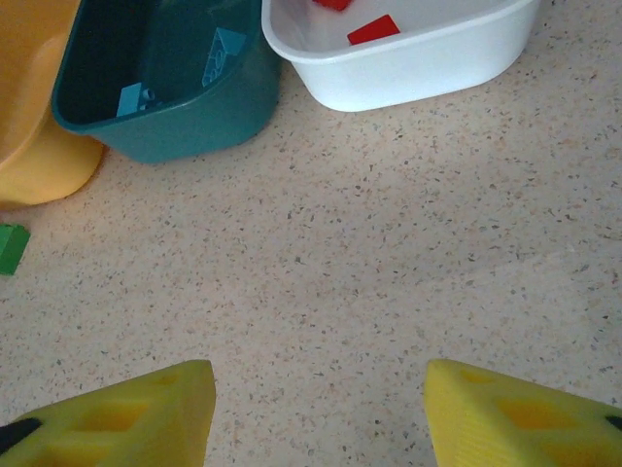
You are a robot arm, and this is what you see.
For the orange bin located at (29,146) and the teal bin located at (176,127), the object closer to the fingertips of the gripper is the teal bin.
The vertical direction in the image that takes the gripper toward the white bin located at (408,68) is up.
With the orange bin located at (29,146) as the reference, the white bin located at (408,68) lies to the right in the picture.
